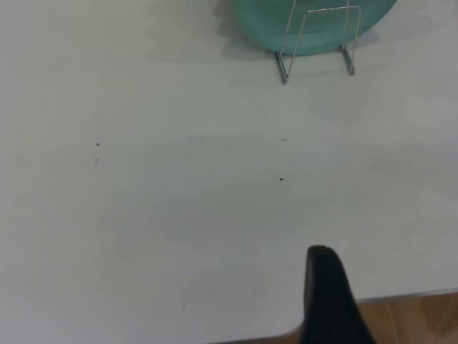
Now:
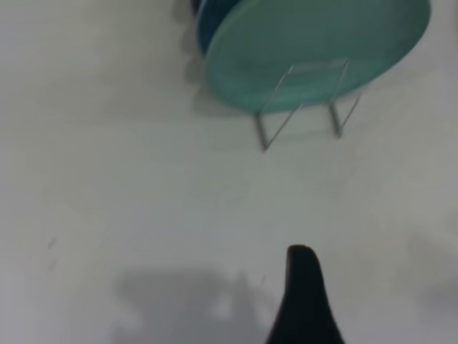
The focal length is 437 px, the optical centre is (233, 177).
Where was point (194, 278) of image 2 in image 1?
[215, 179]
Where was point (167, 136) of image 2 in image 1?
[198, 72]
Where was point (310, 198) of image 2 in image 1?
[324, 121]
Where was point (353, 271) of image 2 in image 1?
[364, 180]
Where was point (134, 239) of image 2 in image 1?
[165, 146]
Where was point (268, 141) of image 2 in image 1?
[286, 75]
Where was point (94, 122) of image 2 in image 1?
[139, 61]
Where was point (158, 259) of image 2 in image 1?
[184, 163]
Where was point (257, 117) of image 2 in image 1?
[277, 57]
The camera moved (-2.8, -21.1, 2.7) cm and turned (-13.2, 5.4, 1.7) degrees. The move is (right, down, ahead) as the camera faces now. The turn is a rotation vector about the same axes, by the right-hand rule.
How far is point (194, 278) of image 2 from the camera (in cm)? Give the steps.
In image 1: (215, 179)
Lens distortion: small
Without the rotation = (215, 179) rotated by (13.2, -5.4, -1.7) degrees = (171, 77)
Disparity in y = 77 - 278 = -201 px
Pixels from centre = 77 - 177 = -100 px
Depth = (focal length · move down - pixels from centre · move ahead) / disparity = (437 · (-21.1) - (-100) · 2.7) / (-201) = (-9220.7 - (-270)) / (-201) = -8950.7 / (-201) = 44.5 cm
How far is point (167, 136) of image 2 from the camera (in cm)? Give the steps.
In image 1: (198, 72)
Lens distortion: small
Without the rotation = (198, 72) rotated by (13.2, -5.4, -1.7) degrees = (146, -43)
Disparity in y = -43 - 136 = -179 px
Pixels from centre = -43 - 177 = -220 px
Depth = (focal length · move down - pixels from centre · move ahead) / disparity = (437 · (-21.1) - (-220) · 2.7) / (-179) = (-9220.7 - (-594)) / (-179) = -8626.7 / (-179) = 48.2 cm
